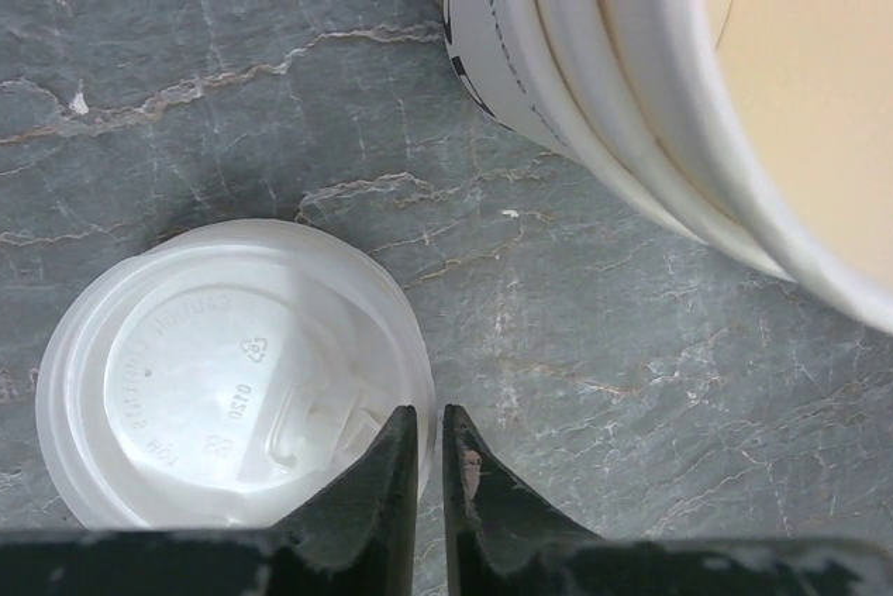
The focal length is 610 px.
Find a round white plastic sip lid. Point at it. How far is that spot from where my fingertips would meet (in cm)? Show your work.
Where the fingertips would meet: at (428, 416), depth ~ 14.9 cm
Round white plastic sip lid: at (234, 362), depth ~ 15.7 cm
Ahead = object depth - fingertip depth = 15.7 - 14.9 = 0.8 cm
Right of the fingertips ~ -5.0 cm
Down from the fingertips ~ -1.3 cm
Total distance = sqrt(ahead**2 + right**2 + down**2) = sqrt(0.8**2 + (-5.0)**2 + (-1.3)**2) = 5.2 cm
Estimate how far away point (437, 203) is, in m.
0.185
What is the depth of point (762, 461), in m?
0.241
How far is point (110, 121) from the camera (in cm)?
16.2
